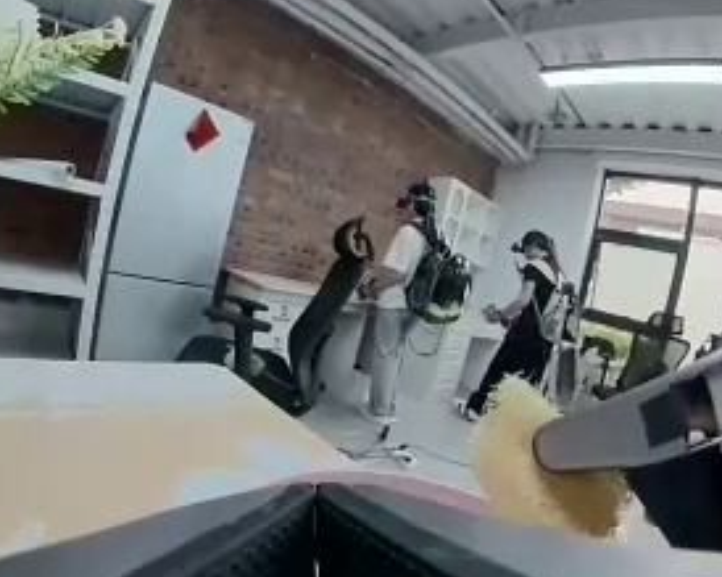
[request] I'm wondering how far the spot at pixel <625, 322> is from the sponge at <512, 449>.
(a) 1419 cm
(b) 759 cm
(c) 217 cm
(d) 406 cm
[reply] (d)
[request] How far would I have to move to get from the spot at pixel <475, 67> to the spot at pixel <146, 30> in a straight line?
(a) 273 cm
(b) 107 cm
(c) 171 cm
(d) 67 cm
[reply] (a)
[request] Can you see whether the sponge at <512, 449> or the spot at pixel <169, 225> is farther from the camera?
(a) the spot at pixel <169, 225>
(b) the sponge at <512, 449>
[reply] (a)
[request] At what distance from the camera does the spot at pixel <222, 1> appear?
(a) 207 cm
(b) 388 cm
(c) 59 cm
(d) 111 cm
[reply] (a)
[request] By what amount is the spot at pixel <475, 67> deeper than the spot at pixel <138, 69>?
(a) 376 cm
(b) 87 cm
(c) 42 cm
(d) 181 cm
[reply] (d)
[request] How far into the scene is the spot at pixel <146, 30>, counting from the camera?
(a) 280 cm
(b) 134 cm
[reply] (b)
